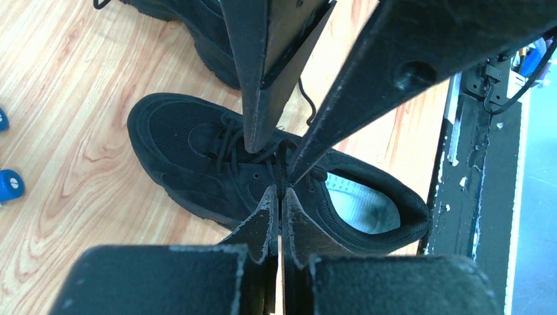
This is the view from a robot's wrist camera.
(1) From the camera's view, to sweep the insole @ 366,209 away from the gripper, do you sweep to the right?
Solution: Yes.
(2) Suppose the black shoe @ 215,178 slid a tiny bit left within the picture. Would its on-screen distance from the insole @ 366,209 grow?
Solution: Yes.
